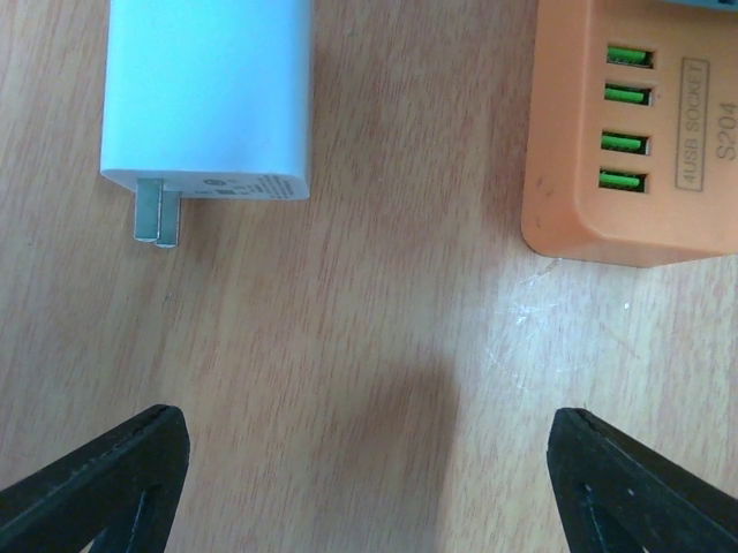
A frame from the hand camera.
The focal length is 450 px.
Input: Where along the depth axis is the spot at [512, 279], counting from the camera in m?
Output: 0.135 metres
Input: Depth of the spot at [58, 260] from the viewer in m?
Output: 0.129 metres
Input: The spot at [118, 392] is how far from the camera in m?
Output: 0.128 metres
Input: What depth does the camera see the spot at [418, 57] at in m?
Output: 0.138 metres
Input: Tell me the distance between the camera and the spot at [407, 68]. Measure in m.
Output: 0.138 metres
Input: Along the viewing direction, how far away is the spot at [364, 501] in m?
Output: 0.129 metres
Input: In this picture, how far from the camera is the spot at [296, 201] in m?
Output: 0.134 metres
